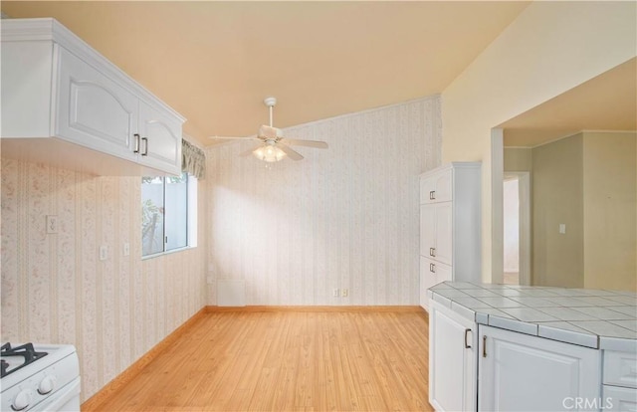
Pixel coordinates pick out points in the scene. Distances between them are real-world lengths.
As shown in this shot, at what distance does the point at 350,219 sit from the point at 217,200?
1.96m

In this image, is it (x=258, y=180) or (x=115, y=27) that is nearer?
(x=115, y=27)

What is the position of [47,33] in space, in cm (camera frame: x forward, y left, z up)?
(117, 106, 67)

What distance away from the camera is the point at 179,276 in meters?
3.54

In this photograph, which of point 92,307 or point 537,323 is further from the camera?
point 92,307

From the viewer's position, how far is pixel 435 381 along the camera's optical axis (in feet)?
6.50

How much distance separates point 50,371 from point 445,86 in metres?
4.41

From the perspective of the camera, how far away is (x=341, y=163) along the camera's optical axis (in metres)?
4.32

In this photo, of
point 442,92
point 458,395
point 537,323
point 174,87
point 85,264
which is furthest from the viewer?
point 442,92

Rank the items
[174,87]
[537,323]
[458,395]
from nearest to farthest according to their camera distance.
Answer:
[537,323] < [458,395] < [174,87]

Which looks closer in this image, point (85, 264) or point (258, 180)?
point (85, 264)

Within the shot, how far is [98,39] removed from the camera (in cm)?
176

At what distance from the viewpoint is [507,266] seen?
7.23m

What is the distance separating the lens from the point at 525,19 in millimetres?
2377

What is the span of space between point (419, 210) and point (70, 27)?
3.95 m

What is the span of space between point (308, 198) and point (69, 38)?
3.26 meters

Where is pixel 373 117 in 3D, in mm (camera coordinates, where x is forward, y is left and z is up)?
(4320, -798, 1273)

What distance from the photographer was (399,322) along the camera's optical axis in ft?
12.6

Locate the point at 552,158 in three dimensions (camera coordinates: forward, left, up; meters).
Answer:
(3.73, -2.92, 0.59)

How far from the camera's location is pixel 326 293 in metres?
4.30

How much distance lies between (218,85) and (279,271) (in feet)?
8.64

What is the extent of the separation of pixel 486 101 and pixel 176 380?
385cm

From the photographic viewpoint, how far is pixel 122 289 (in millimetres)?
2492
